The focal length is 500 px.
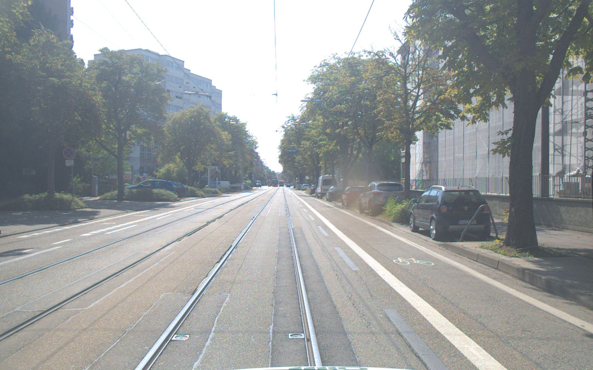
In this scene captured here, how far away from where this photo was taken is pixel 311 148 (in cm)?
6159

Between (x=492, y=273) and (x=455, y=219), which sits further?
(x=455, y=219)

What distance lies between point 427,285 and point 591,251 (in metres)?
5.26

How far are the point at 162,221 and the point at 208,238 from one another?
19.8 feet

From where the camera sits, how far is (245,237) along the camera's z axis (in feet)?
44.9

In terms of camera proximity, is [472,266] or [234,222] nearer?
[472,266]

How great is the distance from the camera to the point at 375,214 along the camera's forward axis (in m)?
25.1

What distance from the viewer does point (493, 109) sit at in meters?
14.6

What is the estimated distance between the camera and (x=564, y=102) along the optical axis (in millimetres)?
24268

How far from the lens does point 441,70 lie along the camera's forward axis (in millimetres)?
13139

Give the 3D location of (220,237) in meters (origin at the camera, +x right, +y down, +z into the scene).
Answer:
(-2.17, 1.44, 13.47)

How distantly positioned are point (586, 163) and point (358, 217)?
10536 millimetres

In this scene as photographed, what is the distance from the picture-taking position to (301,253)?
10.7 meters

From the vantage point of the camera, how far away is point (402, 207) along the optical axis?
20.0 metres

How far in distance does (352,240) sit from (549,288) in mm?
5911

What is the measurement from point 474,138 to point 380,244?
1314 inches

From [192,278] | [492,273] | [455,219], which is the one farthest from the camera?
[455,219]

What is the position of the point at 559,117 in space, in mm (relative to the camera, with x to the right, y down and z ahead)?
(12678, -3020, 24467)

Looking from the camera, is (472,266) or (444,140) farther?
(444,140)

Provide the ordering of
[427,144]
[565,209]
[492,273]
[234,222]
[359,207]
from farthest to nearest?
[427,144] → [359,207] → [234,222] → [565,209] → [492,273]

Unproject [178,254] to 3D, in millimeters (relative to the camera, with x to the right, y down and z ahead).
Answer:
(-2576, 1446, 10417)

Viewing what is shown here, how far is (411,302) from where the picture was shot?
6.53m

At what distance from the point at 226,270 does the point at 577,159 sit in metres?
20.3
